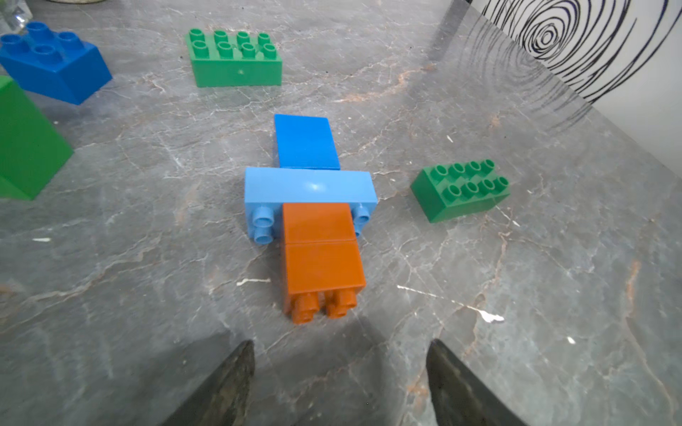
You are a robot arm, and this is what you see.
Q: Please estimate the fingertips' distance from the blue brick @ (x=306, y=149).
A: About 9.1 cm.
Q: Please estimate the fingertips' distance from the green square @ (x=233, y=59).
A: About 19.0 cm.
